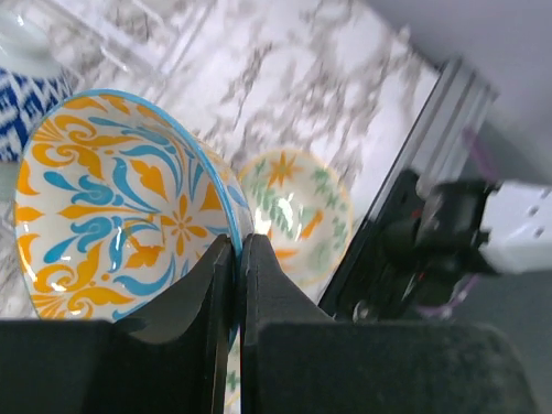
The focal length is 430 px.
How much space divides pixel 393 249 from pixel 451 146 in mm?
200

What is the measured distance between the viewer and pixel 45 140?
6.93 inches

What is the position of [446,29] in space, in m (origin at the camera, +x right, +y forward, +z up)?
(0.233, 0.585, 0.243)

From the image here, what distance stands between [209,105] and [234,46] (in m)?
0.078

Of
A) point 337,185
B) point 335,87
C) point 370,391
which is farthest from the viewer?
point 335,87

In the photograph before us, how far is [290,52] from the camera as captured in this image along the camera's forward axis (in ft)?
1.632

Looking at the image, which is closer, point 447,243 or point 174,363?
point 174,363

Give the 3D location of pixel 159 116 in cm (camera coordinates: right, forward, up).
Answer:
(-4.2, 15.3, 3.3)

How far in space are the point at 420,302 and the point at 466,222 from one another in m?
0.172

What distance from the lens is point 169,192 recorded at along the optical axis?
0.200 m

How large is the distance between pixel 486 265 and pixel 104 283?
31.0 cm

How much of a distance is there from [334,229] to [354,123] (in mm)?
163

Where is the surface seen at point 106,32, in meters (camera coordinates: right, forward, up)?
(-0.165, 0.407, 0.170)

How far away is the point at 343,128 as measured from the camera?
0.512 meters

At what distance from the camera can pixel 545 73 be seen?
0.570 meters

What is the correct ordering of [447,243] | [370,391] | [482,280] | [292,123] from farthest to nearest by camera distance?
[482,280]
[292,123]
[447,243]
[370,391]

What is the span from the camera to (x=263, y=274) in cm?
10.4

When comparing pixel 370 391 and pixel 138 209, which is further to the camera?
pixel 138 209

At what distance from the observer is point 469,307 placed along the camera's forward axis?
541mm

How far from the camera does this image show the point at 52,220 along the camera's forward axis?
197 millimetres

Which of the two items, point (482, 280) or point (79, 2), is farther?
point (482, 280)

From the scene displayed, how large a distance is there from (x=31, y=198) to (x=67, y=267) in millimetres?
36

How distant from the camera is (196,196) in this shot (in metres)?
0.192
